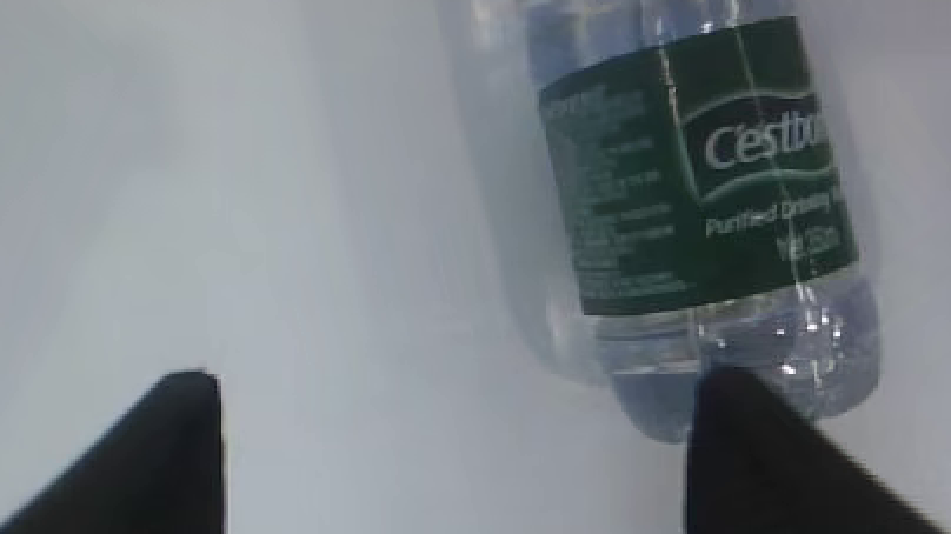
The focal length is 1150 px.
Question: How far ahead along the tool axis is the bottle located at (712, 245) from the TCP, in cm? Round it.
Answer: 11cm

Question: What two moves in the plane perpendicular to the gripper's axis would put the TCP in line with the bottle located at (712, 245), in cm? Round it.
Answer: 5cm right, 3cm down

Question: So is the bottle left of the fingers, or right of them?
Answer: right

